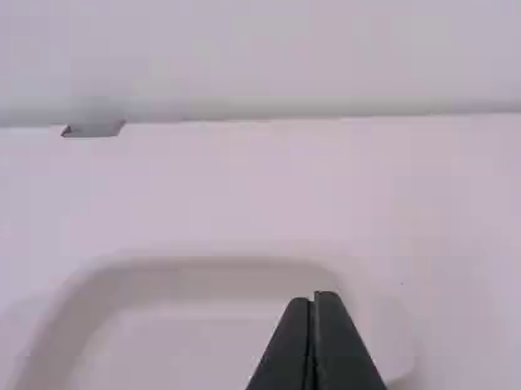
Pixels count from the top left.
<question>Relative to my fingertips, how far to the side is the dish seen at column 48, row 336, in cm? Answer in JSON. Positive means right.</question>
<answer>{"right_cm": -15.4}</answer>
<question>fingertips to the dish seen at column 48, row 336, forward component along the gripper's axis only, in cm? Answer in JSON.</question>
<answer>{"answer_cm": 13.3}</answer>
